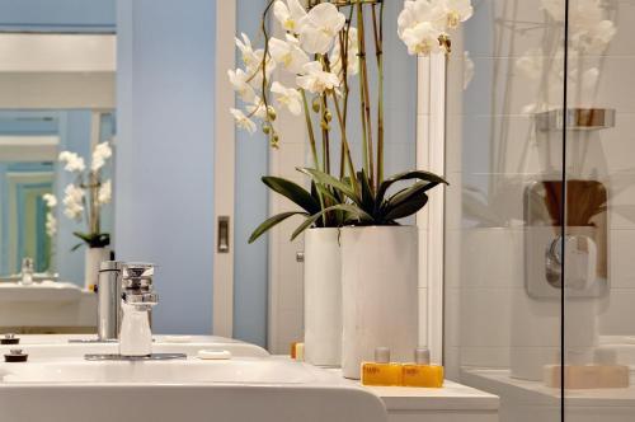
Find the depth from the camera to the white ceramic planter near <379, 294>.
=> 2.32 m
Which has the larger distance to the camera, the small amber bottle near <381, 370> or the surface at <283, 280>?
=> the surface at <283, 280>
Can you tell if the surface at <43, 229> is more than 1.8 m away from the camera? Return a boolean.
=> true
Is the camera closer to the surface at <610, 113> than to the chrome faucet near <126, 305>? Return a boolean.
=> true
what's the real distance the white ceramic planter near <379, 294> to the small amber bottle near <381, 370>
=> 0.14 m
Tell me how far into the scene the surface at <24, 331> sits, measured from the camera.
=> 2.81 m
